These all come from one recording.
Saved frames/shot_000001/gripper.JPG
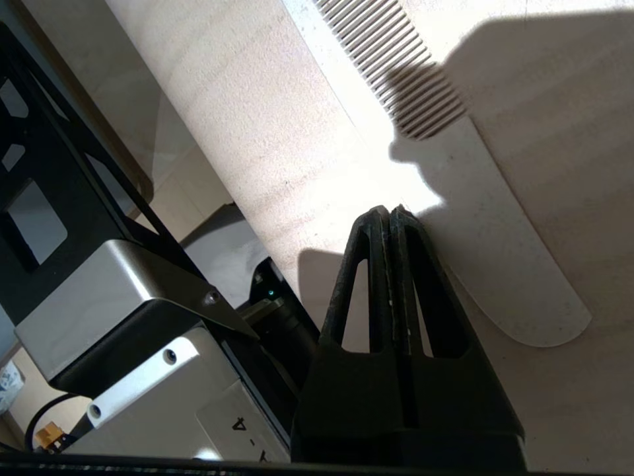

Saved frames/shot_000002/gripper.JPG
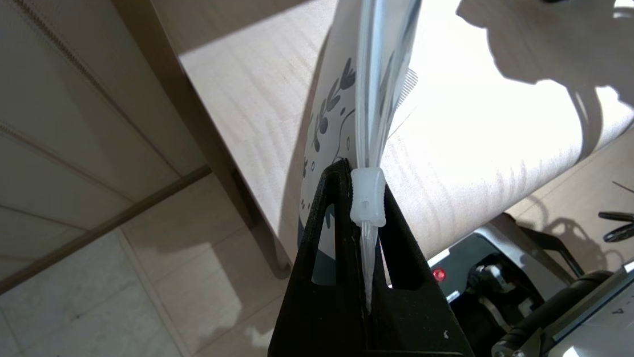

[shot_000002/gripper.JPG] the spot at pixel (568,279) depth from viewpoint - 30.5 in
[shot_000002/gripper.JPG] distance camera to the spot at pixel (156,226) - 38.3 in
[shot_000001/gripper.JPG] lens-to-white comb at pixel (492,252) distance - 4.4 in
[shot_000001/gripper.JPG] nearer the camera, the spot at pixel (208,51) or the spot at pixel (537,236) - the spot at pixel (537,236)
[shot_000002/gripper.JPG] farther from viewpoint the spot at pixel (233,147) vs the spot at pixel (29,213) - the spot at pixel (29,213)
